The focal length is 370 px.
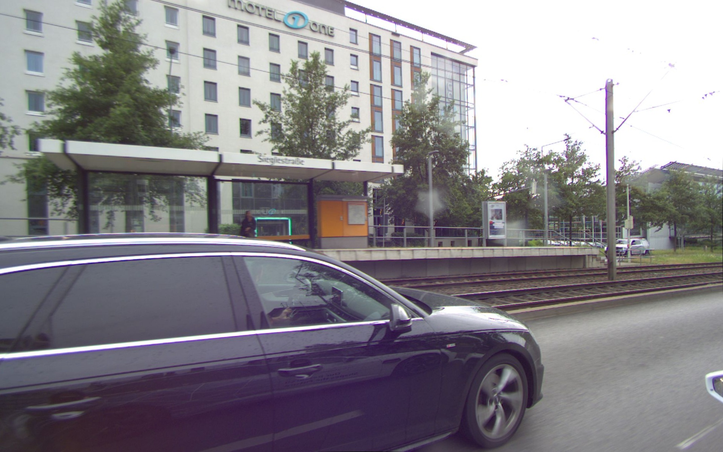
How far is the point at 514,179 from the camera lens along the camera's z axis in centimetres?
3690

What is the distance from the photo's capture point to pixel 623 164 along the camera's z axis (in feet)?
159

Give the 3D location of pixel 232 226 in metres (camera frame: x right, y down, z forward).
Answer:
(-10.17, -0.16, 28.69)

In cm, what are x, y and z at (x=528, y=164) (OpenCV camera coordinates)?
(1612, -610, 3628)

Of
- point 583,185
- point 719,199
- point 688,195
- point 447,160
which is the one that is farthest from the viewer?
point 719,199

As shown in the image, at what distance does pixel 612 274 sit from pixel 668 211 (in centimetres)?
4800

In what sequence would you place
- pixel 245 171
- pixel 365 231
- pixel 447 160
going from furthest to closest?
pixel 447 160 > pixel 365 231 > pixel 245 171

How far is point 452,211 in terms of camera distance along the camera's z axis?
122ft

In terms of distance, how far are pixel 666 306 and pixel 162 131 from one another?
2239 centimetres

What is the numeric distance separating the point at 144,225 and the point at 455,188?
1217 inches

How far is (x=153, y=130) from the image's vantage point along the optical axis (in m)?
20.2

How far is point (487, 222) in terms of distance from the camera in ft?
62.6

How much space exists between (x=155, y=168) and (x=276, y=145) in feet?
62.8

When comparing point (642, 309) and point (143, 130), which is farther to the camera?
point (143, 130)

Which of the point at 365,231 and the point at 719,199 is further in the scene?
the point at 719,199

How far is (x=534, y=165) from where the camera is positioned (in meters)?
35.0

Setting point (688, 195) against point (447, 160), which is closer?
point (447, 160)

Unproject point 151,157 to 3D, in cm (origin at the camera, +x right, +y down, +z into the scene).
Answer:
(-580, -186, 1011)

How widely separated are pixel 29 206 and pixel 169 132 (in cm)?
1267

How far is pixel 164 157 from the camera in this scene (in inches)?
403

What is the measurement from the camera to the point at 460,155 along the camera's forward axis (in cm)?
2929

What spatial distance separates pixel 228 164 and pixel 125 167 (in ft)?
10.2

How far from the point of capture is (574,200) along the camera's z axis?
35864mm
